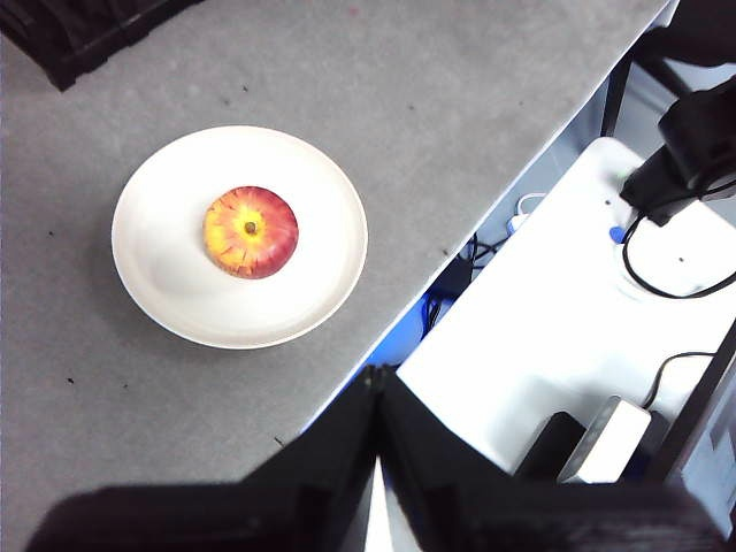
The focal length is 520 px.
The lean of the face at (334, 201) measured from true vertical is 69 deg.
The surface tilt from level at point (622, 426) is 6 deg.
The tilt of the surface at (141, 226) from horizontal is 21 deg.
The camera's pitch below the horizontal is 67 deg.
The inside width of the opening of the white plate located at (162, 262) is 186mm.
